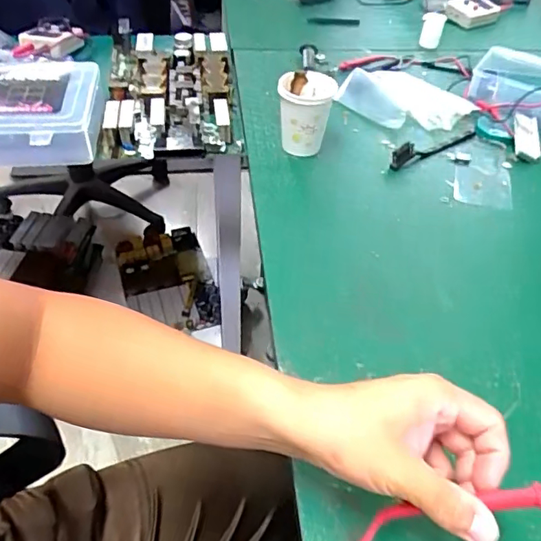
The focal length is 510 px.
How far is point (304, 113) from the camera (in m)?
0.645
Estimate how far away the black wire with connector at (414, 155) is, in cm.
71.0
